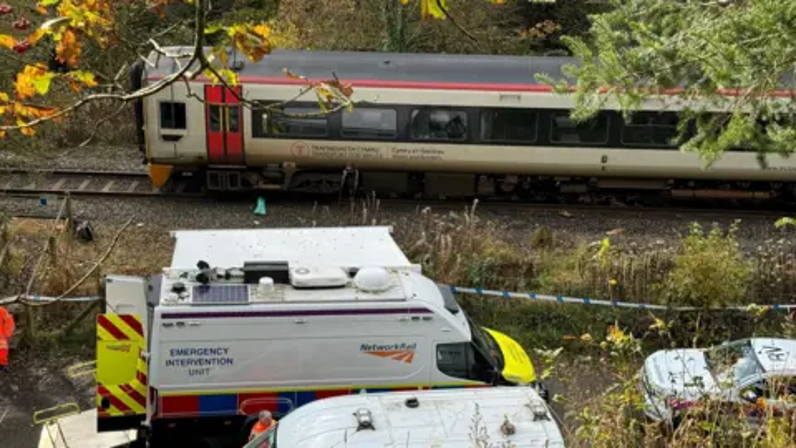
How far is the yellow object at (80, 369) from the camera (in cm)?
1110.5
